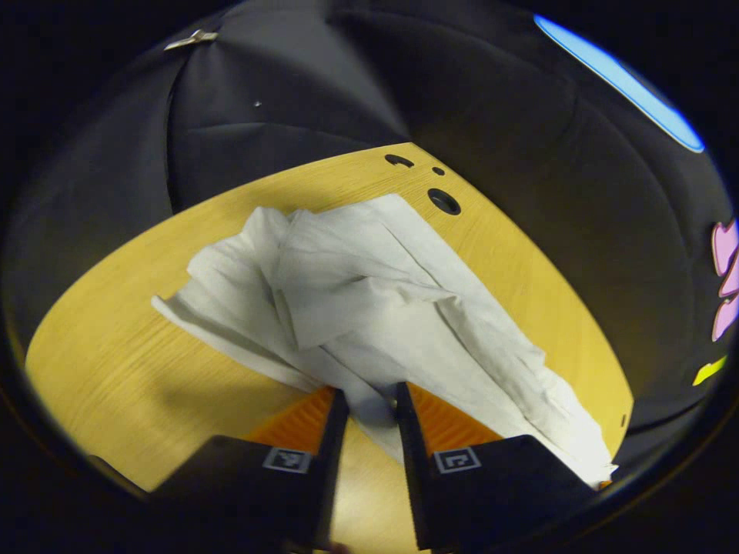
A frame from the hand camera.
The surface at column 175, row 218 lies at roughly 6.6 inches from the camera.
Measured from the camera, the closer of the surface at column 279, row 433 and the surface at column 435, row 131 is the surface at column 279, row 433.
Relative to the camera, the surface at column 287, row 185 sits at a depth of 9.4 inches.
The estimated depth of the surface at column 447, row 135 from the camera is 13.8 inches.
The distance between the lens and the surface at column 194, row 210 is 7.0 inches.
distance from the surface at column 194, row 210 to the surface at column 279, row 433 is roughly 8.5 inches
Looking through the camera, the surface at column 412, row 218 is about 10.5 inches away.
